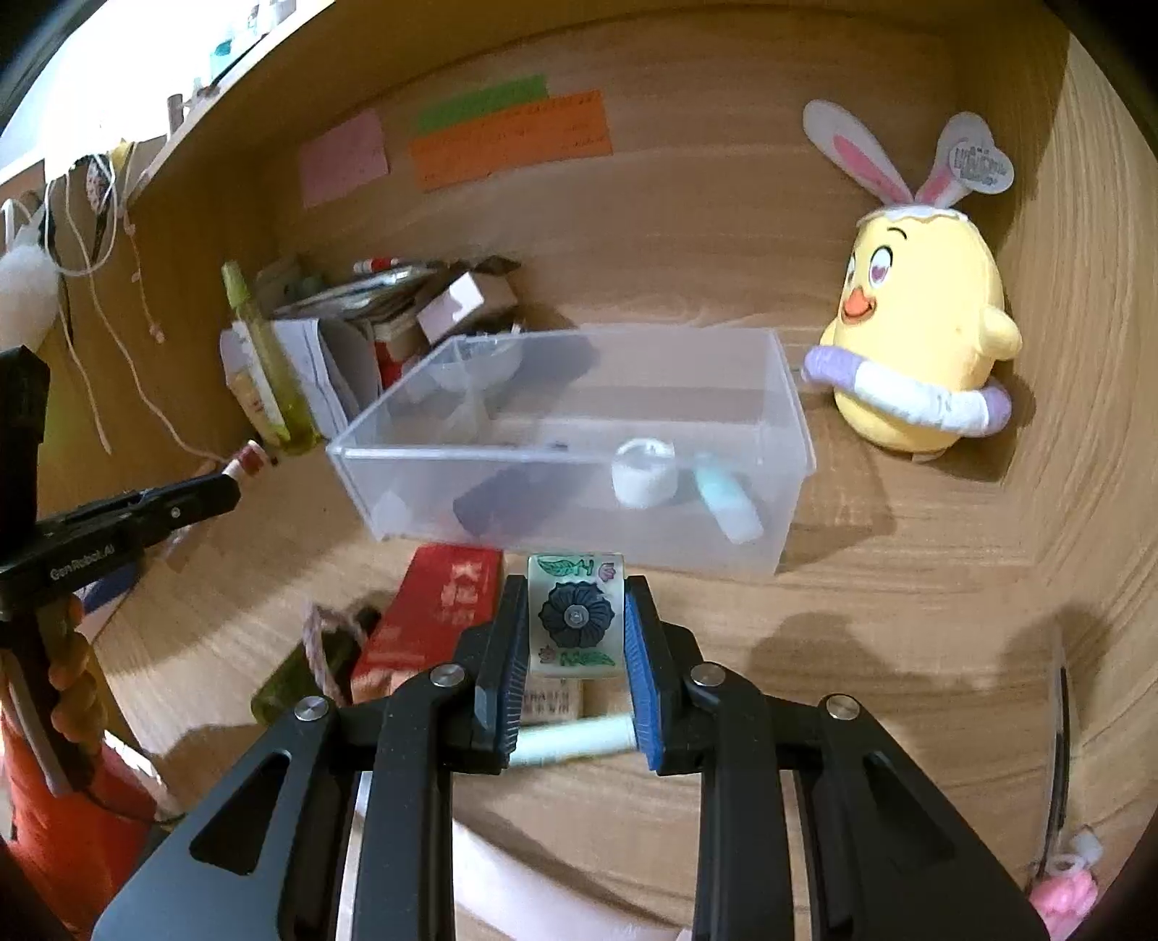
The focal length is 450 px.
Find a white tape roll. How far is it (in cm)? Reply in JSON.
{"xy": [645, 478], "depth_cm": 19.1}
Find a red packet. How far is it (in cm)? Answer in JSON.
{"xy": [448, 593], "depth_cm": 22.5}
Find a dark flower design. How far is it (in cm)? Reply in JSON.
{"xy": [577, 615], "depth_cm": 11.4}
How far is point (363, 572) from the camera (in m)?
0.262
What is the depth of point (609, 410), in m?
0.352
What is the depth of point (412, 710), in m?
0.067
